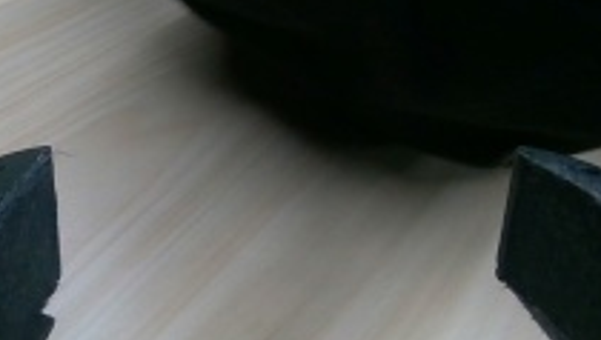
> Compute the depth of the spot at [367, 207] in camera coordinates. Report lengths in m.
~0.238 m
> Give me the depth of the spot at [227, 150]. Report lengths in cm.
~23.8 cm
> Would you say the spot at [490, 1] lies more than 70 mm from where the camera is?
Yes
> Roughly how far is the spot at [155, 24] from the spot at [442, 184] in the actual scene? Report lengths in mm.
~144 mm
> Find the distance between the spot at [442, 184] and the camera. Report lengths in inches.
~10.1 in
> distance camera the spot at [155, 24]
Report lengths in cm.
~27.9 cm
